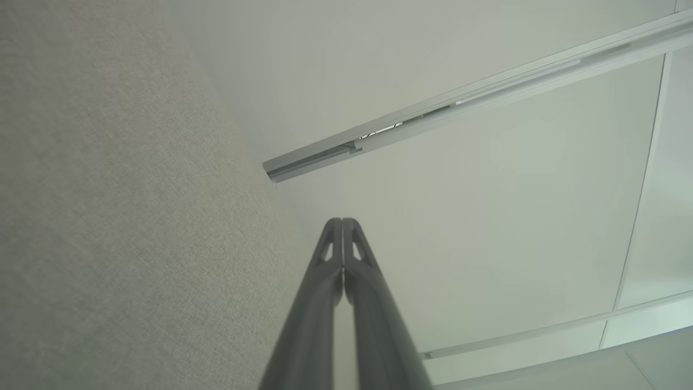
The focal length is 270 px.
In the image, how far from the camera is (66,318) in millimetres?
120

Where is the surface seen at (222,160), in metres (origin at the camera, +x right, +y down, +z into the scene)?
(-0.129, -0.031, 0.282)

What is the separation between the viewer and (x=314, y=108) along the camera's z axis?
57.0 cm

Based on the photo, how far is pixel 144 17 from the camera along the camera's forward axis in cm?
23.7

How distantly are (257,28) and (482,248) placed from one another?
2.516 feet

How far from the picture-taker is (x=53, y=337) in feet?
0.373

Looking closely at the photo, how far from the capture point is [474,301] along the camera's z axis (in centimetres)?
88.1

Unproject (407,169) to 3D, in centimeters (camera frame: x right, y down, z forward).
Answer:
(15.3, -4.6, 64.6)

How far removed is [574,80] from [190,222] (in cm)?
72.3

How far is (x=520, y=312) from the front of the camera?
2.922 feet

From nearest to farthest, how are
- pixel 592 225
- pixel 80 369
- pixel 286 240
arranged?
pixel 80 369, pixel 286 240, pixel 592 225

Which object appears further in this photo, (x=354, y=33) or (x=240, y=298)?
(x=354, y=33)

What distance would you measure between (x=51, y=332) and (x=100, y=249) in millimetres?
44

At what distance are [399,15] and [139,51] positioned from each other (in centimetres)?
42.0

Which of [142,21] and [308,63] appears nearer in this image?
[142,21]

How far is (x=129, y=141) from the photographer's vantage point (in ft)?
0.598

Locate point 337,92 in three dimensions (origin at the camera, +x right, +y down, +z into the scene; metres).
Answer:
(-0.014, -0.198, 0.547)

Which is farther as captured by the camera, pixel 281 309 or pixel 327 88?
pixel 327 88

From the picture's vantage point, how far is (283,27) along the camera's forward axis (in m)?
0.492

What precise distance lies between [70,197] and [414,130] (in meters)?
0.583

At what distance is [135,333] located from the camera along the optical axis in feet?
0.483

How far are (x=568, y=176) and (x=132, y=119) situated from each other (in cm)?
81.9

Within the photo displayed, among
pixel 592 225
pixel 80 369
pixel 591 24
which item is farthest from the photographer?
pixel 592 225
